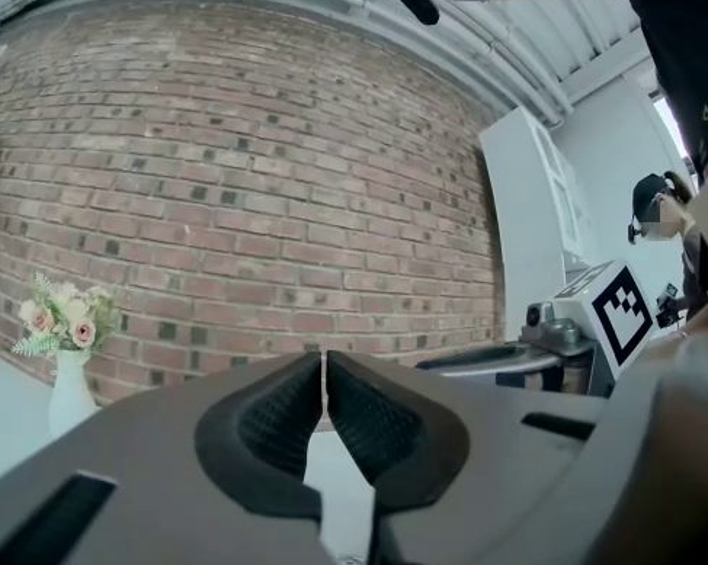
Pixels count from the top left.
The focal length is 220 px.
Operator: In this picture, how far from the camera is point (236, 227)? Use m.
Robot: 0.506 m
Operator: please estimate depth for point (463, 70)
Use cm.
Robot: 110.0 cm
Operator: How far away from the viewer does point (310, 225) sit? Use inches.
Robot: 23.5 in
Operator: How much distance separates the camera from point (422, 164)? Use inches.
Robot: 32.5 in
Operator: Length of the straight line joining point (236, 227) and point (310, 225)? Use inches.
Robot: 8.1 in
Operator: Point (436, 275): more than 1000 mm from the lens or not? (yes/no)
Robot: no
